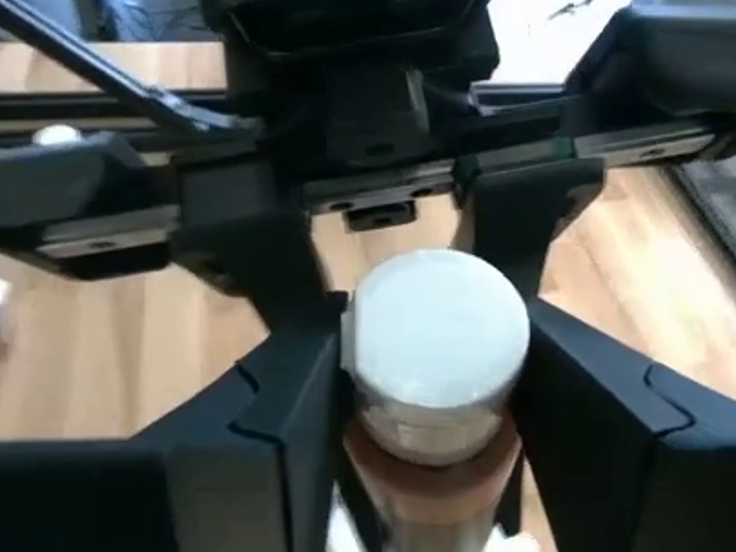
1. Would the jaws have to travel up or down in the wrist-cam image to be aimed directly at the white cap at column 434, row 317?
The gripper should go up.
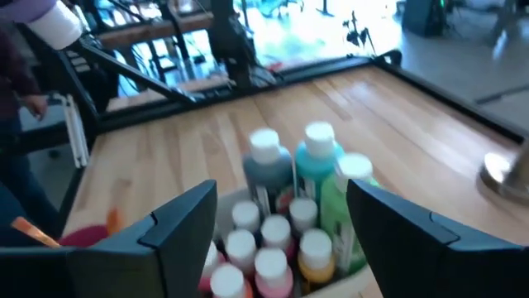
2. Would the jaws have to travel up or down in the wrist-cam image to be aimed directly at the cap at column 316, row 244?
The gripper should go down.
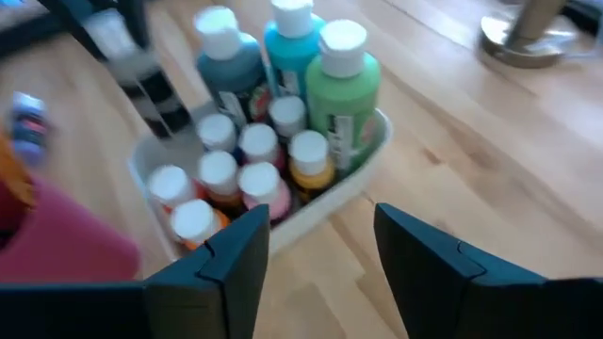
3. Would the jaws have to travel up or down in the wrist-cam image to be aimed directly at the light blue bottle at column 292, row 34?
The gripper should go up.
